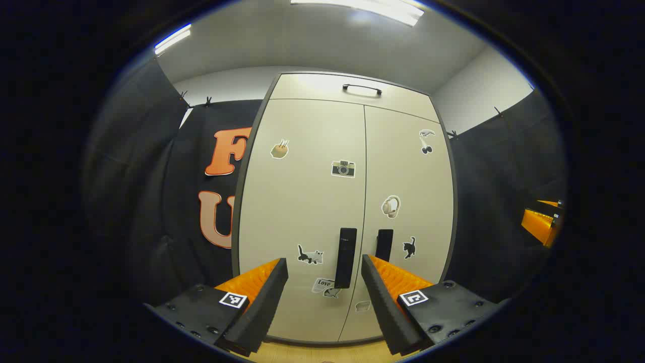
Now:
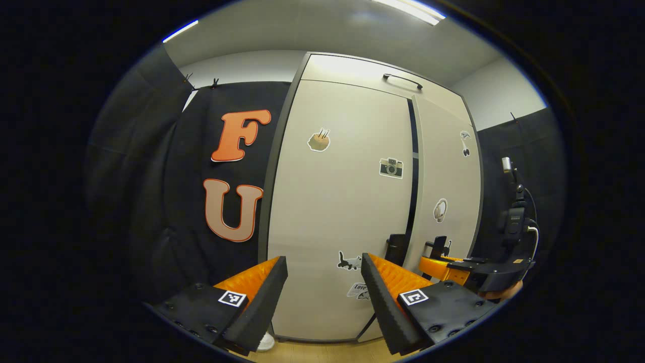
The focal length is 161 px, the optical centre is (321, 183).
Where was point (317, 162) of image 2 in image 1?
[278, 168]
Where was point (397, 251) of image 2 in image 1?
[349, 244]
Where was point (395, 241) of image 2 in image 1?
[346, 235]
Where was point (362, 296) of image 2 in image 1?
[328, 293]
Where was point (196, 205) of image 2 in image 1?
[192, 215]
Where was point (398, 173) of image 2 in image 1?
[350, 173]
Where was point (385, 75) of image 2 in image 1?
[344, 86]
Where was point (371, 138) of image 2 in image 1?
[325, 145]
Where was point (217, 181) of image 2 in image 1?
[211, 193]
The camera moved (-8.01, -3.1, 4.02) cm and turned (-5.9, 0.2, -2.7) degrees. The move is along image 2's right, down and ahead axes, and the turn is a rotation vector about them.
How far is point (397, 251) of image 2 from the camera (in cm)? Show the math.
Match in image 1: (349, 244)
Lens distortion: too large to triangulate
Depth ≈ 22.0 cm
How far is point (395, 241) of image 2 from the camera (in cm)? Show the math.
Match in image 1: (346, 235)
Lens distortion: too large to triangulate
Depth ≈ 22.2 cm
